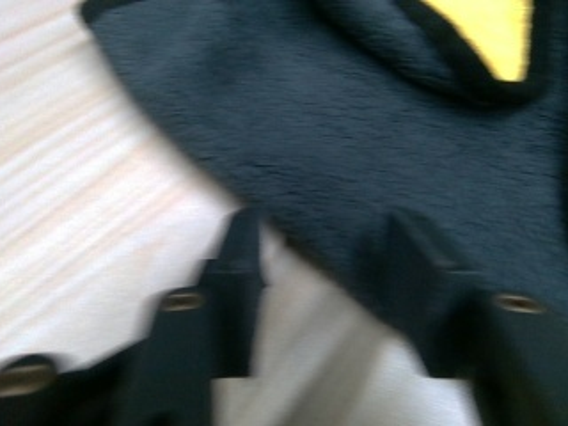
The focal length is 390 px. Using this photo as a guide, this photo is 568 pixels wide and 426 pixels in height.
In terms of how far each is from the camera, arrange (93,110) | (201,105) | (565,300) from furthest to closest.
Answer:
(93,110), (201,105), (565,300)

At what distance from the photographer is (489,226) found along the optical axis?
9.9cm

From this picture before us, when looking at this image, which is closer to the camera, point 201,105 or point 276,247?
point 276,247

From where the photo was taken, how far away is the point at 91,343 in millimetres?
100

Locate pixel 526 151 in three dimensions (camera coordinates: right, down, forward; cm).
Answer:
(7.4, -1.9, 11.6)

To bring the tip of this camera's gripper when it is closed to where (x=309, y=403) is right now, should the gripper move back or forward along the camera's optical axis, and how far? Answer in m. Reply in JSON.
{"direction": "back", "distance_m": 0.018}

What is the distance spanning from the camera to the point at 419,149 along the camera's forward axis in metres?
0.112

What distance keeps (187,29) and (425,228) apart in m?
0.105

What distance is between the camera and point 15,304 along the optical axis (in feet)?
0.343

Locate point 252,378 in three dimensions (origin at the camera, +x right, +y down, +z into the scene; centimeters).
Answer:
(-0.8, 4.2, 9.7)

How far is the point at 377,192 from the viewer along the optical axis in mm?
101

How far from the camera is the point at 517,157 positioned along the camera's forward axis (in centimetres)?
11.4

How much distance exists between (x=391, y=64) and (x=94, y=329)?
0.122 metres

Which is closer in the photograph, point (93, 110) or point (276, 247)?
point (276, 247)

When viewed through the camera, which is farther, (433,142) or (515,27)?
(515,27)

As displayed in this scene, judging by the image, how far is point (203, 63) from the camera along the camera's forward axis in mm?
123

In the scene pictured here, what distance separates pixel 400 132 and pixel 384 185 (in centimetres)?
2.3

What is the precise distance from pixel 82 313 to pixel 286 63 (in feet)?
0.323

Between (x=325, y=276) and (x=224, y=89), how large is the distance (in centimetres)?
6.7

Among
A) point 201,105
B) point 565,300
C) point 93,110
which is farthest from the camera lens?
point 93,110

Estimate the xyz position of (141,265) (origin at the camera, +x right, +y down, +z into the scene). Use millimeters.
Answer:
(-41, 15, 111)

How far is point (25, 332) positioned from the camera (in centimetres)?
10.1

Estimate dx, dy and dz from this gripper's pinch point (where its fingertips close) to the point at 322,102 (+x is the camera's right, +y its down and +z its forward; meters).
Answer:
(0.000, -0.041, 0.007)

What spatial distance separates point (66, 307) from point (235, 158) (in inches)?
2.40

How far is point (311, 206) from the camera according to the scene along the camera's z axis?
0.097m

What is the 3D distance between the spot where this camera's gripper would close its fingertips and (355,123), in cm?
3.5

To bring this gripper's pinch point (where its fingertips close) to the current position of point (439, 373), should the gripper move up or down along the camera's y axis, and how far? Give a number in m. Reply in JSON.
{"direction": "down", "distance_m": 0.024}
